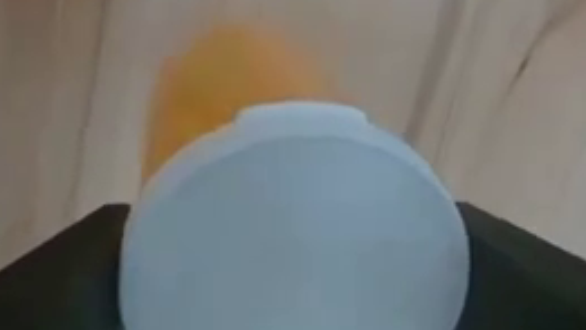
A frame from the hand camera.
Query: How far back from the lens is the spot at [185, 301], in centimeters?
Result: About 9.0 cm from the camera.
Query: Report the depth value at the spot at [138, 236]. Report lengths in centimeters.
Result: Estimated at 8.7 cm.
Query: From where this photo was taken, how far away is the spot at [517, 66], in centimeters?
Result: Roughly 18.4 cm.
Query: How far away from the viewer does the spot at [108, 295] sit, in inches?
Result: Somewhere near 3.5 in.
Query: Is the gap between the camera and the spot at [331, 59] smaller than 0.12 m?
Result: No
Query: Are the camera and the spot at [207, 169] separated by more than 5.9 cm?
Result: Yes
